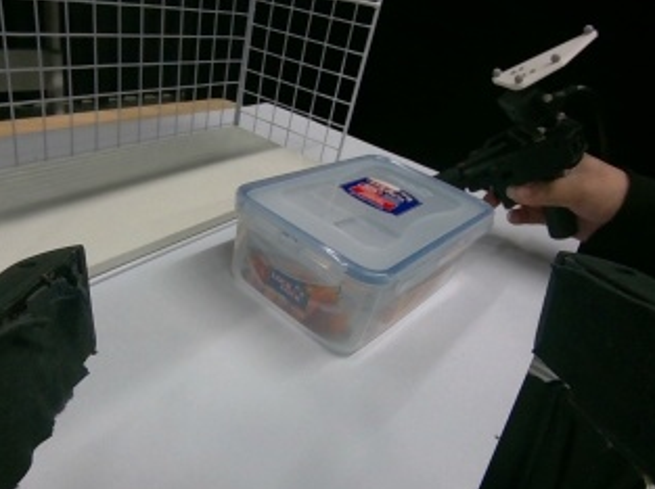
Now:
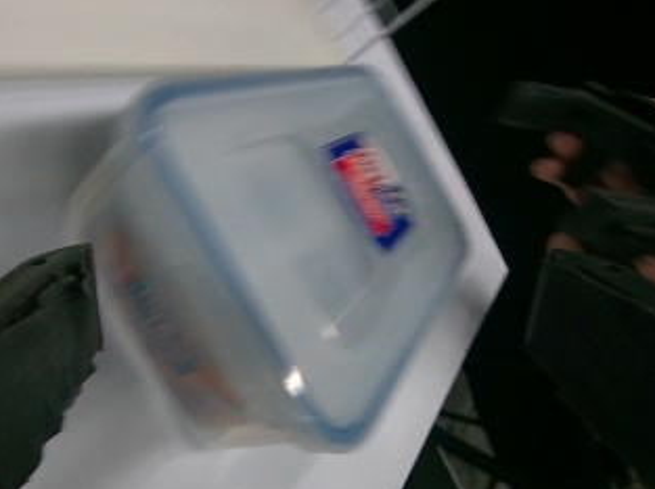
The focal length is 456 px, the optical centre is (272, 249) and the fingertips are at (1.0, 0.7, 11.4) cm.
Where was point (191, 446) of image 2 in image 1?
[338, 355]
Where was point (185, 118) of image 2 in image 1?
[259, 193]
